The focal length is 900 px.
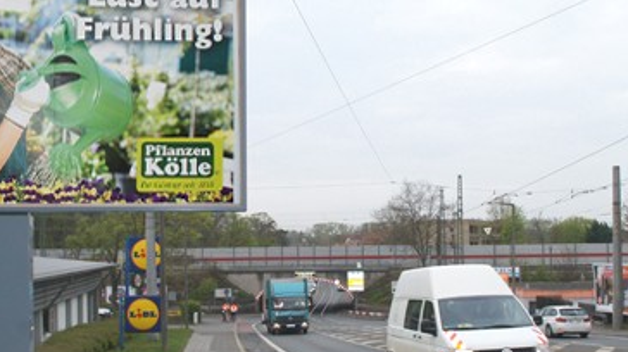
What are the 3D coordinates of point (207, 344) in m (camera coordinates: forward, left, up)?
(39.57, 4.64, -7.36)

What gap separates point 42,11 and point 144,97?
125 centimetres

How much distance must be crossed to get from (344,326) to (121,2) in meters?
54.5

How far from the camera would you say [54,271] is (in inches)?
1309

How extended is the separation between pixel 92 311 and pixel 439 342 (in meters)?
40.1

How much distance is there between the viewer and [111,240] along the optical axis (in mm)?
65529

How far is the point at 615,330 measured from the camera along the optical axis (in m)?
44.3

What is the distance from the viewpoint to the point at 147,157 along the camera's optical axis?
8585 millimetres

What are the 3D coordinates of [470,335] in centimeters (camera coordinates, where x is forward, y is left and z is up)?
(1423, -247, -252)

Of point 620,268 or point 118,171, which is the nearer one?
point 118,171

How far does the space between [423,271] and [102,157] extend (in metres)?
9.21

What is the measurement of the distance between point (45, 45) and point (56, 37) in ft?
0.41

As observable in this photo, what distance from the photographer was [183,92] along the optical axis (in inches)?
343

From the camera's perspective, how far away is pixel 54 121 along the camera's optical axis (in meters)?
8.53

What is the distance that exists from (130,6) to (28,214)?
2195 mm

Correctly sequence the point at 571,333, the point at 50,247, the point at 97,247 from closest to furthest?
the point at 571,333, the point at 97,247, the point at 50,247

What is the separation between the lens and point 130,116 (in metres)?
8.59

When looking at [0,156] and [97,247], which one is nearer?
[0,156]

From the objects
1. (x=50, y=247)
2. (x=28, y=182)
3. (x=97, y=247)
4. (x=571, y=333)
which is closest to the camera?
(x=28, y=182)

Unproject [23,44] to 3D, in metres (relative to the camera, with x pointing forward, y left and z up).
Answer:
(8.57, 2.73, 1.24)

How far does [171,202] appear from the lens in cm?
857

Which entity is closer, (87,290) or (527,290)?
(87,290)

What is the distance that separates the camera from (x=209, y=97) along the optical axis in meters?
8.76
